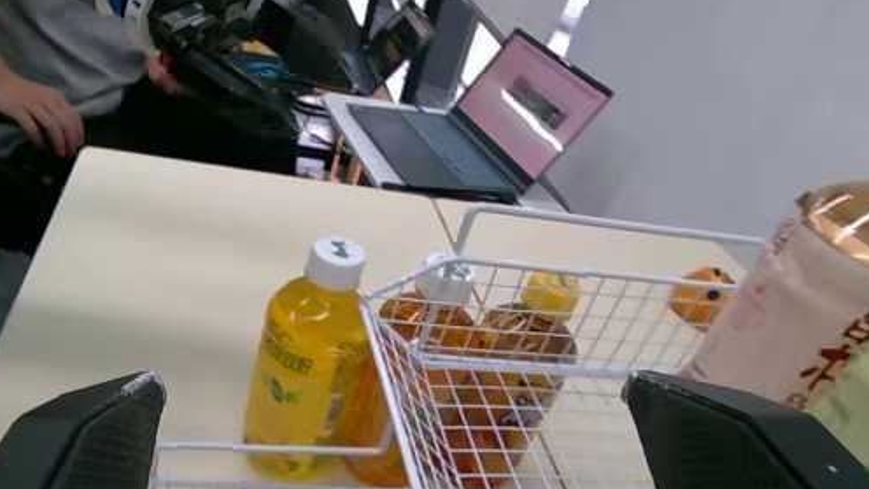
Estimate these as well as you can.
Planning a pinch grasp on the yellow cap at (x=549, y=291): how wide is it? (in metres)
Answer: 0.029 m.
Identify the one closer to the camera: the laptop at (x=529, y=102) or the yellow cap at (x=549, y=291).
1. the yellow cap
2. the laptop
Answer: 1
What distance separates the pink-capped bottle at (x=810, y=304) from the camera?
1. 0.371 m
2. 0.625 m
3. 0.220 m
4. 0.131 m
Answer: 3
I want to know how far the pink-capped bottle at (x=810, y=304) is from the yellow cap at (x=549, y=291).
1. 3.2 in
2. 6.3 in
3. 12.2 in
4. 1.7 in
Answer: 2
